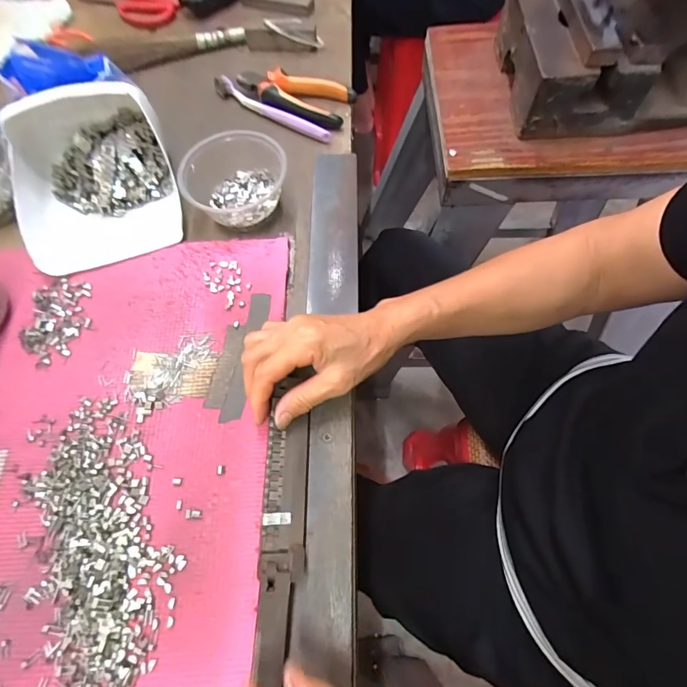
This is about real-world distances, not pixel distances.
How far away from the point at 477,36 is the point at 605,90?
248mm

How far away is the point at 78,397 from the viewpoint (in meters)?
0.346

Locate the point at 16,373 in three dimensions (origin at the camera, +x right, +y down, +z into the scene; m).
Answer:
(-0.296, 0.027, 0.358)

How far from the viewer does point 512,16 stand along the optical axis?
1.619 feet

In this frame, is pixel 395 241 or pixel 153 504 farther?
pixel 395 241

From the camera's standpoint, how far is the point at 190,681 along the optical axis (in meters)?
0.264

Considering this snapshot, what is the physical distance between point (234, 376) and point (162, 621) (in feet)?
0.600

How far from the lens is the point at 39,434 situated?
0.335 m

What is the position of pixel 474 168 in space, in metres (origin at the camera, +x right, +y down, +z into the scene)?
(0.164, -0.219, 0.494)

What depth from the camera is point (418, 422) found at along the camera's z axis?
1.024 meters

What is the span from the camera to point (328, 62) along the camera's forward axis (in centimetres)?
55.0

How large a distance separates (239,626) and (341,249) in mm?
329

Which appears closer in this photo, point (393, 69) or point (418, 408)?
point (418, 408)

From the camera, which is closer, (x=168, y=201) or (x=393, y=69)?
(x=168, y=201)

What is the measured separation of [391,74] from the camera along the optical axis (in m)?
1.192

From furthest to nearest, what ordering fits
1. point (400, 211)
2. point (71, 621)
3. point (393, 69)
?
point (393, 69) > point (400, 211) > point (71, 621)

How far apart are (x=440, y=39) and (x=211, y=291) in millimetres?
537

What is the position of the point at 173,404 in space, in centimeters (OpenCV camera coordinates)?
(-14.7, 5.2, 34.1)

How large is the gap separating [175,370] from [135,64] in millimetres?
469

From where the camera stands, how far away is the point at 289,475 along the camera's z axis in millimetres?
307

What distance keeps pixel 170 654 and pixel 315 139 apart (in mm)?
503

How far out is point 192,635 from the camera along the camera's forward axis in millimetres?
275

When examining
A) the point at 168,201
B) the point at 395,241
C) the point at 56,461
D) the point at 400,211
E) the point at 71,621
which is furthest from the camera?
the point at 400,211
